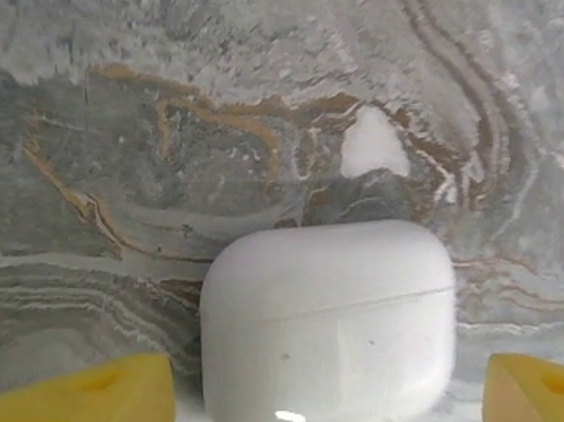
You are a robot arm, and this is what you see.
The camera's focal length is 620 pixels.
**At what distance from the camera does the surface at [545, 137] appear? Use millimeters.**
186 mm

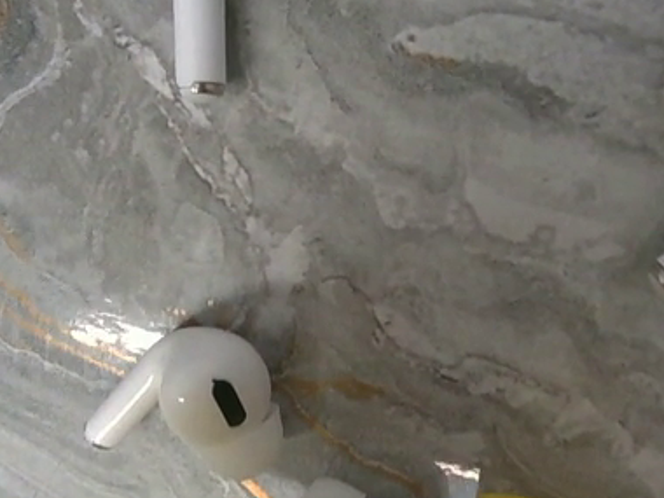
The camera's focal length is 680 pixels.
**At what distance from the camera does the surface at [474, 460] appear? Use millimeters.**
95 mm

